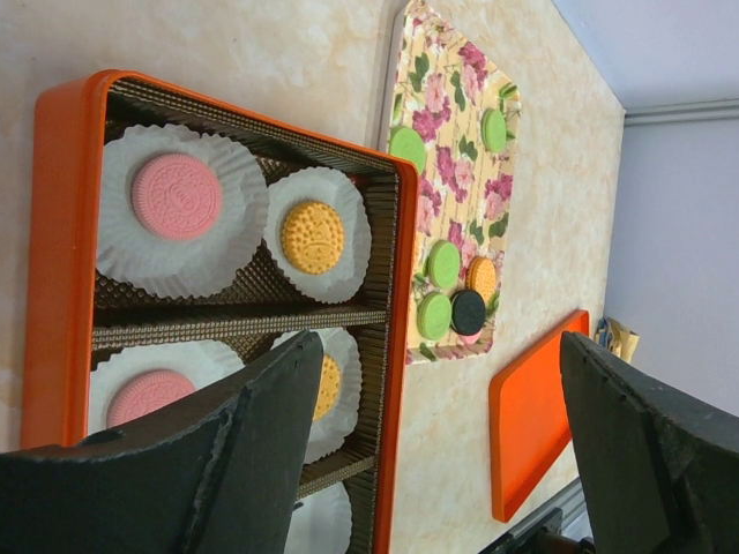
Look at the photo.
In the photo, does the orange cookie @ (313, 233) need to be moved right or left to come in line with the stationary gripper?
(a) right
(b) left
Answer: (a) right
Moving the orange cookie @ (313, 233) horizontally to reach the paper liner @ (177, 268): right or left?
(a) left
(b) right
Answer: (a) left
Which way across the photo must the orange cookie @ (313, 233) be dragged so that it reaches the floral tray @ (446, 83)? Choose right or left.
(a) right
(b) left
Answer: (a) right
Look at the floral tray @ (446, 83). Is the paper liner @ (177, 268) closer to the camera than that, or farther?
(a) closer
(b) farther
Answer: (a) closer
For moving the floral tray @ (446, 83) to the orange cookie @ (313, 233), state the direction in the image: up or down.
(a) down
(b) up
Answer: (a) down
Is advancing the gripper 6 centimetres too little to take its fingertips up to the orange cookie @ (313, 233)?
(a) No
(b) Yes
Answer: (b) Yes
